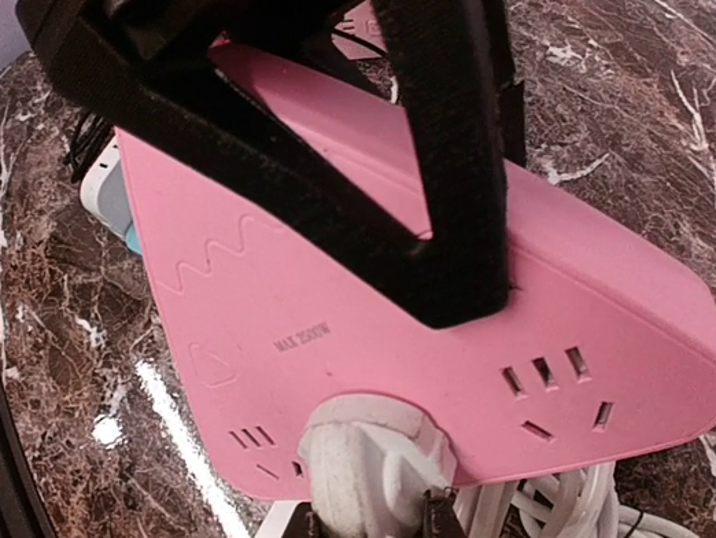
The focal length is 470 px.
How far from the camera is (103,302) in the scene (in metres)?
0.260

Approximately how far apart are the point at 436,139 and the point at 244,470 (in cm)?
11.9

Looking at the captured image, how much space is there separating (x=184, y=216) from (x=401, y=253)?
0.155 feet

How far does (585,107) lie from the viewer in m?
0.282

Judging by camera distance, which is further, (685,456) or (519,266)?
(685,456)

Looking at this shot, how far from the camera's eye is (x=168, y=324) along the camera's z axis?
111mm

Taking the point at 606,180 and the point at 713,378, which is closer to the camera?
the point at 713,378

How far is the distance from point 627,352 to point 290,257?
0.202 feet

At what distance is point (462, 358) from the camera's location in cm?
8.1

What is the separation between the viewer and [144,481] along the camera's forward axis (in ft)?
0.709

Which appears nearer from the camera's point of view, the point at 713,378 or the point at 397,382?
the point at 713,378

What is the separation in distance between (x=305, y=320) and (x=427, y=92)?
54 mm

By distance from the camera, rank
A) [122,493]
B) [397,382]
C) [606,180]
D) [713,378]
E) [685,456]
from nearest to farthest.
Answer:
[713,378] → [397,382] → [685,456] → [122,493] → [606,180]

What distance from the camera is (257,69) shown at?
8.1cm

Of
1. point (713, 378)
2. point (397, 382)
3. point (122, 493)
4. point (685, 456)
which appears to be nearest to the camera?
point (713, 378)

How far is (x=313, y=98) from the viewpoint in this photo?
0.254 ft

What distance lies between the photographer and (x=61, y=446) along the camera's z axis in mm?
227

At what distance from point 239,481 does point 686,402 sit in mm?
129

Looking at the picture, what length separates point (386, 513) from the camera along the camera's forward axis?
83 millimetres

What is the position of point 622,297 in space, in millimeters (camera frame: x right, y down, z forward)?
(41, 4, 65)

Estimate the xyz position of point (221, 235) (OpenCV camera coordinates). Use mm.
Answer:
(-27, -7, 89)

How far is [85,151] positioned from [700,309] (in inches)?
14.39

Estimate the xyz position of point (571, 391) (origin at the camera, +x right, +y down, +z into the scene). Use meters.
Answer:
(0.038, 0.022, 0.076)
